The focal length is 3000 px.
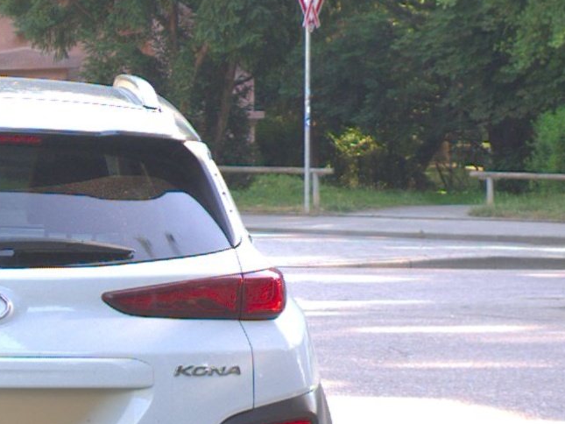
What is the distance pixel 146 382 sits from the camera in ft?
20.9

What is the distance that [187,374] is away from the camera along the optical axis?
6423 mm

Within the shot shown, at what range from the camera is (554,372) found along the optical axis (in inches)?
681

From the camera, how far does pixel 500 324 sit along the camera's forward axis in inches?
817

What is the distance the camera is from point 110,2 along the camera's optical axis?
43948 mm

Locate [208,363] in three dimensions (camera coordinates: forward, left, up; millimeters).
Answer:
(6444, 160, -322)

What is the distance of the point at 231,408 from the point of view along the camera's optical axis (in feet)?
21.1

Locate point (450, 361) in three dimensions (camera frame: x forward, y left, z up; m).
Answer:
(17.88, -0.99, -0.88)

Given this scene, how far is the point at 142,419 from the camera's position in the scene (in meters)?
6.38

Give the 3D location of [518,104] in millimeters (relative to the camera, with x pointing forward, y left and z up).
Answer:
(63951, -4977, 2266)

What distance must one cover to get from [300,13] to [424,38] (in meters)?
22.5

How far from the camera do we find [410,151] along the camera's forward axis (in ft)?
243

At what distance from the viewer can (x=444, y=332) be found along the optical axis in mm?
19866
